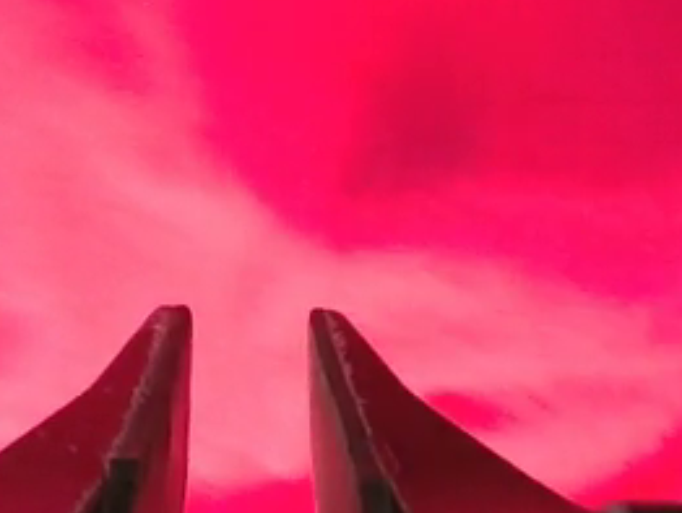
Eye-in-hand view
How far away from the viewer does the point at [66, 264] sit? No need to be exact. Don't use digits.
two hundred eight millimetres
what depth is the point at [74, 32] at
No need to be exact. Don't use digits.
one hundred sixty-one millimetres
How far away from the viewer does the point at [269, 365] sit? No need to be exact. Don't use digits.
two hundred nine millimetres
Depth reading at the point at [232, 269]? No need to be exact. Don't use digits.
one hundred ninety millimetres
how far past the point at [652, 82] is the point at [475, 342], depth-wise
No need to be exact. Don't use digits.
forty-eight millimetres
What's the distance to the point at [126, 480] from the camera position? No need to be exact. Don't use digits.
eighty-eight millimetres
